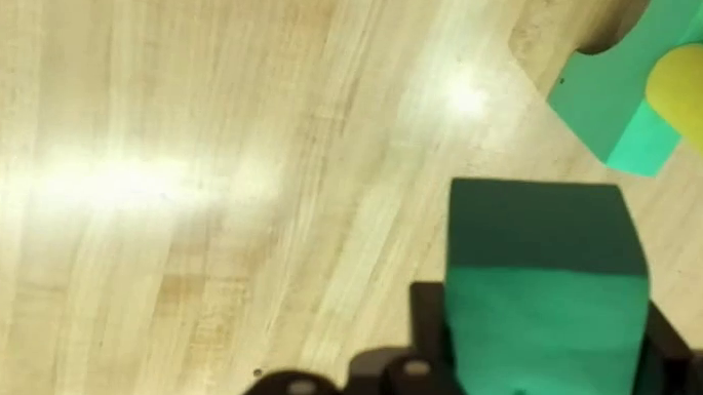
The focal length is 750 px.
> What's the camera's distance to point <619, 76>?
Close to 39.6 cm.
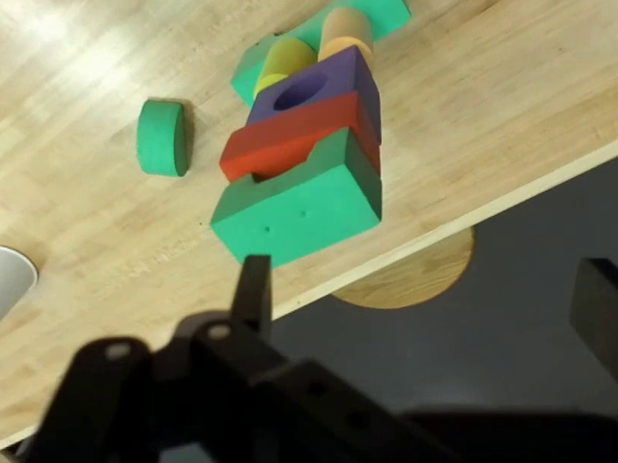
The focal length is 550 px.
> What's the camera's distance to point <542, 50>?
Close to 50.0 cm.
